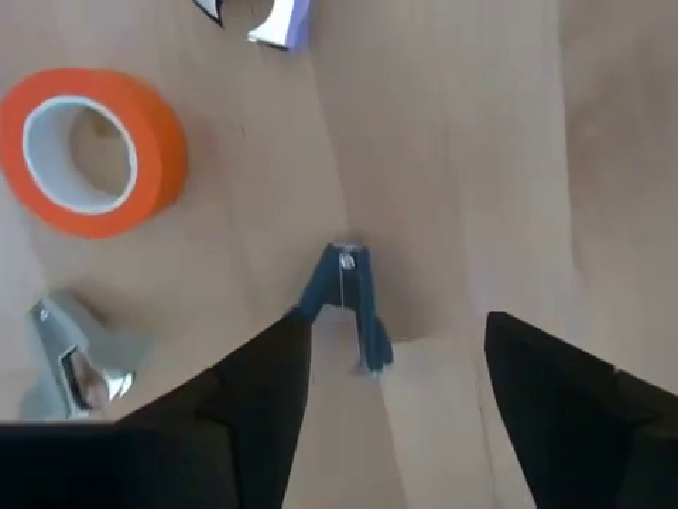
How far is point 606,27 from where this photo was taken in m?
0.163

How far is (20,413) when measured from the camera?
0.236 m

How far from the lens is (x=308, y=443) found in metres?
0.230

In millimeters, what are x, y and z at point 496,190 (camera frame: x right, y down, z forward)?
(64, -26, 184)

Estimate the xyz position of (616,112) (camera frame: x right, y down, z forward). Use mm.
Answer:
(107, -55, 172)

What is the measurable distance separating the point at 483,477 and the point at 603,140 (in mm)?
170

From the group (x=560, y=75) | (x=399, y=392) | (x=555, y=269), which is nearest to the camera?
(x=560, y=75)

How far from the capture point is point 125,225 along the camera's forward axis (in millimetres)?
179

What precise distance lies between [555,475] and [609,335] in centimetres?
15.2

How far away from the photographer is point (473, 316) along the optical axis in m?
0.203

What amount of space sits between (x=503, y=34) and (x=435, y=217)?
0.239 ft

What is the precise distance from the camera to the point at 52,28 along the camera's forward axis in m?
0.177

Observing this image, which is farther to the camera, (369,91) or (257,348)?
(369,91)

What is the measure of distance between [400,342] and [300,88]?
0.384 ft

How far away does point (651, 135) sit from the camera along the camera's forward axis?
0.569ft

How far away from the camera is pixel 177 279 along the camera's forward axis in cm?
20.7

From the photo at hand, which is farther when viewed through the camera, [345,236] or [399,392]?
[399,392]

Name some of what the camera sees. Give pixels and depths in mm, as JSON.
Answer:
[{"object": "stapler remover", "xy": [351, 303], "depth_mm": 200}]
